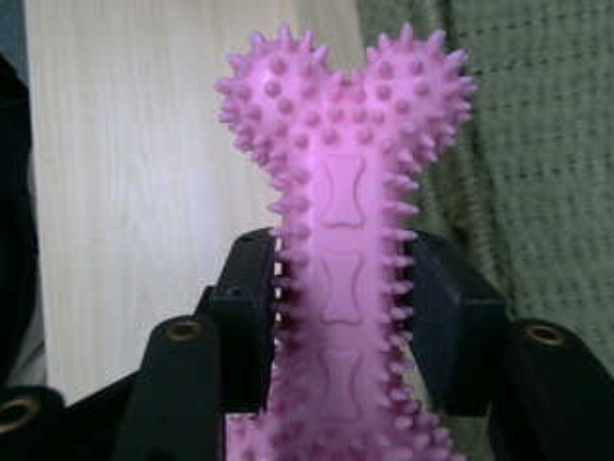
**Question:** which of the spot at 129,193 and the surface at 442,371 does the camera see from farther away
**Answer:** Of the spot at 129,193 and the surface at 442,371, the one with the larger depth is the spot at 129,193.

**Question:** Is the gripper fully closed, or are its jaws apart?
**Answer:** Jaws apart, around an object.

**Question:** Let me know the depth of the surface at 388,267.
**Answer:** The camera sees the surface at 388,267 at a depth of 0.077 m.

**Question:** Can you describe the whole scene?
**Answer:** A pink, bone-shaped object covered in small spikes sits between the two black jaws of a gripper. Behind it on the left is a pale wood-grain surface, and on the right is a green textured fabric.

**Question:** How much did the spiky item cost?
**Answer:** Can't tell from the photo.

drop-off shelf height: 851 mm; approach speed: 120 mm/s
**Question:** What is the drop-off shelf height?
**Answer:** The drop-off shelf height is 851 mm.

